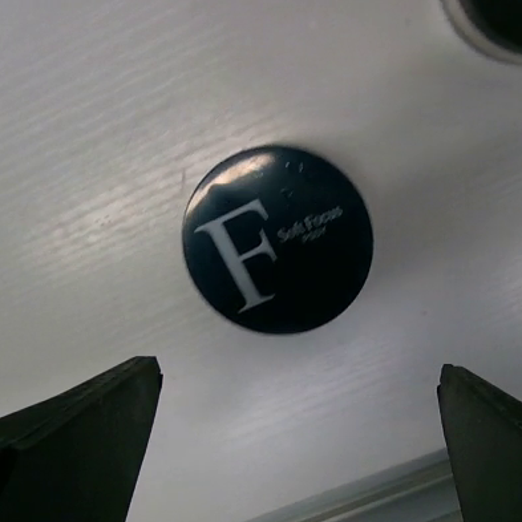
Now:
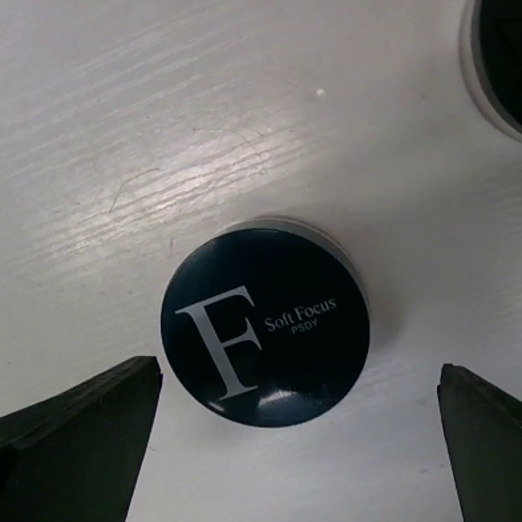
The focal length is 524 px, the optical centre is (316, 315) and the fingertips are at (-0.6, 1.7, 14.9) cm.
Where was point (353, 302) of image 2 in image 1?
[356, 208]
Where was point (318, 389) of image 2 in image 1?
[328, 295]
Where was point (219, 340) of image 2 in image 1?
[237, 254]
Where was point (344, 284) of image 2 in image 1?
[348, 193]
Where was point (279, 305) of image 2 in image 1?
[291, 216]
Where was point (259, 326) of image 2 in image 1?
[273, 237]
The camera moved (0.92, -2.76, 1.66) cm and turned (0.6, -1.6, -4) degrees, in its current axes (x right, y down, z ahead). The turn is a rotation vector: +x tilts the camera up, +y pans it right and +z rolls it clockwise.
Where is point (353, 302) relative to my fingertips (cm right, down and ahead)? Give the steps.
Match in image 1: (356, 208)
Lens distortion: small
Without the rotation = (356, 208) rotated by (-0.6, 1.6, 4) degrees = (378, 217)
Disparity in y = 217 - 302 = -85 px
Pixels from centre = 217 - 315 = -98 px
Depth = (focal length · move down - pixels from centre · move ahead) / disparity = (524 · (-2.76) - (-98) · 1.66) / (-85) = (-1446.24 - (-162.68)) / (-85) = -1283.56 / (-85) = 15.1 cm
Right of the camera = (x - centre x) · depth / focal length = (353 - 316) · 15.1 / 524 = 1.1 cm
Down from the camera = (y - centre y) · depth / focal length = (302 - 315) · 15.1 / 524 = -0.4 cm
From the fingertips = (right, down, depth) - fingertips = (1.1, -0.4, 15.1) - (-0.6, 1.7, 14.9) = (1.7, -2.1, 0.2) cm
Would closing now pinch that exact spot? no
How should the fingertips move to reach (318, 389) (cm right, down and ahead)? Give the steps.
Match in image 1: (328, 295)
Lens distortion: small
Without the rotation = (328, 295) rotated by (-0.6, 1.6, 4) degrees = (344, 302)
Disparity in y = 302 - 389 = -87 px
Pixels from centre = 302 - 315 = -13 px
Depth = (focal length · move down - pixels from centre · move ahead) / disparity = (524 · (-2.76) - (-13) · 1.66) / (-87) = (-1446.24 - (-21.58)) / (-87) = -1424.66 / (-87) = 16.4 cm
Right of the camera = (x - centre x) · depth / focal length = (318 - 316) · 16.4 / 524 = 0.1 cm
Down from the camera = (y - centre y) · depth / focal length = (389 - 315) · 16.4 / 524 = 2.3 cm
From the fingertips = (right, down, depth) - fingertips = (0.1, 2.3, 16.4) - (-0.6, 1.7, 14.9) = (0.7, 0.6, 1.5) cm
Would closing now pinch that exact spot? maybe
